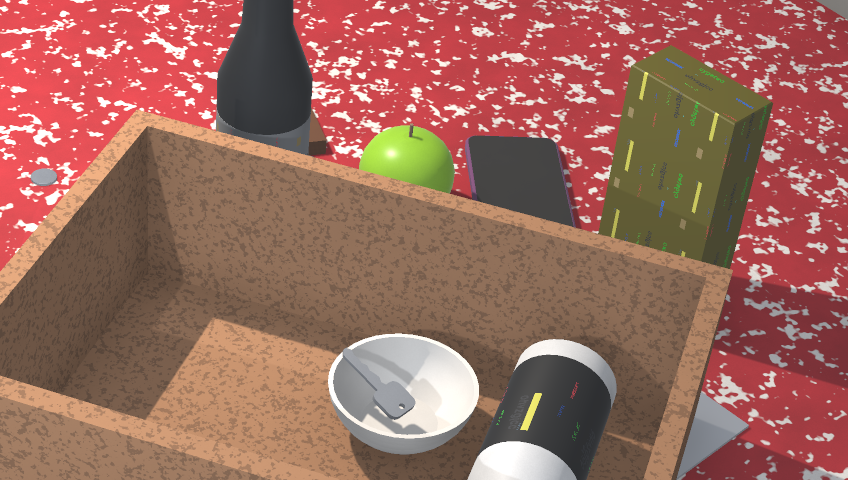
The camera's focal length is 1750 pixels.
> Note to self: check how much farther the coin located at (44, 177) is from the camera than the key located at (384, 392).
~7.2 inches
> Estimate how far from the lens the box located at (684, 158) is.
~42.9 inches
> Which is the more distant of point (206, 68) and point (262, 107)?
Point (206, 68)
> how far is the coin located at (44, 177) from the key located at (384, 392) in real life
~13.1 inches
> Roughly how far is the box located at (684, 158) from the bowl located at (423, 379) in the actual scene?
~8.4 inches
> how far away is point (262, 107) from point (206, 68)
~11.4 inches
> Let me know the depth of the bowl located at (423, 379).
~42.4 inches
